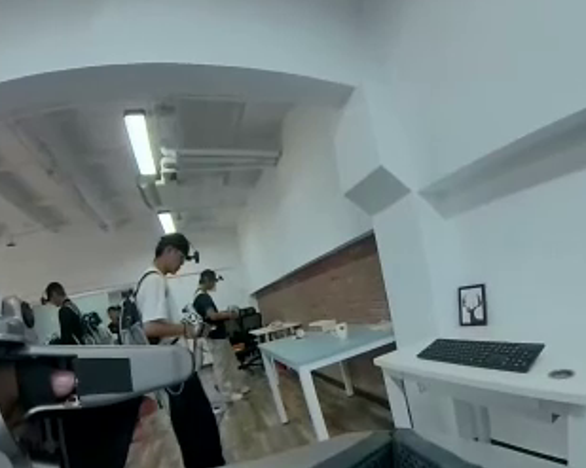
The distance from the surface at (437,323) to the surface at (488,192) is 670 millimetres.
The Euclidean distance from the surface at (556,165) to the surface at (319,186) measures 1910 millimetres.
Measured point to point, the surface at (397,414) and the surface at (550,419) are 686 millimetres apart.
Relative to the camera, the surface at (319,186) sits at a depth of 2542 millimetres.
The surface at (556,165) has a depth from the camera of 777 millimetres.
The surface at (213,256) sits 6133 millimetres from the camera.
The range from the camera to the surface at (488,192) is 1089 millimetres.
